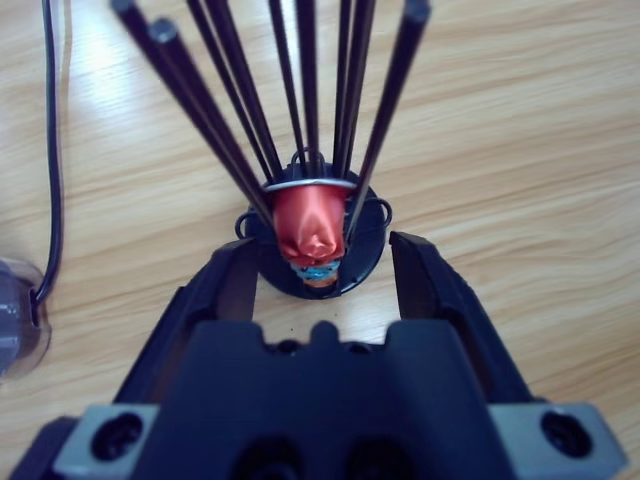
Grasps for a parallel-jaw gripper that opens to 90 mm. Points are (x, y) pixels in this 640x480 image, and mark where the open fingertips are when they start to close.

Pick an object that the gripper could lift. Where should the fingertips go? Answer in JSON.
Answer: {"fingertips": [[205, 127], [291, 86]]}

